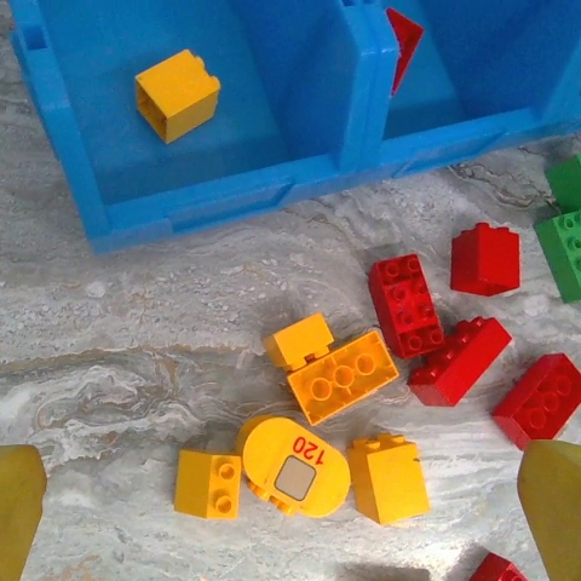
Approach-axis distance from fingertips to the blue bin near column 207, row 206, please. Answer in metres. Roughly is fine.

About 0.18 m.

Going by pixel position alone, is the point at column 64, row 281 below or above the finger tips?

Above.

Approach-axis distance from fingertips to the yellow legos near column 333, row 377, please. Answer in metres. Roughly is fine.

About 0.16 m.

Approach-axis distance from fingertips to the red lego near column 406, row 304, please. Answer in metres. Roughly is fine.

About 0.20 m.

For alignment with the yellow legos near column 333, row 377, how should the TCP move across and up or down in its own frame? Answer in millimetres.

Right by 33 mm / down by 94 mm.

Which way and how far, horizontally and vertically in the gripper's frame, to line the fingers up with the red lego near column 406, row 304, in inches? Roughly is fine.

Right by 3 in / down by 3 in.

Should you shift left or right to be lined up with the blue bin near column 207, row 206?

Left.

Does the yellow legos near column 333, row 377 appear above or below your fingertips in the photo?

Above.

